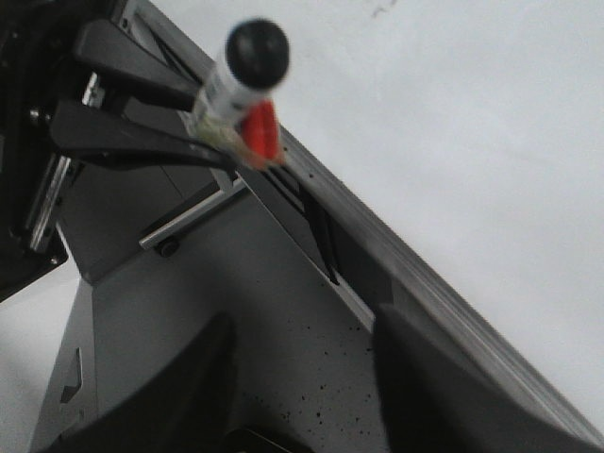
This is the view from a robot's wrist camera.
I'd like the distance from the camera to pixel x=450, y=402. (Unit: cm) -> 7.2 centimetres
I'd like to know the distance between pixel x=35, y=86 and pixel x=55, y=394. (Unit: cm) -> 32.8 centimetres
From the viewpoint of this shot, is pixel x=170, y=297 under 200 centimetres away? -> yes
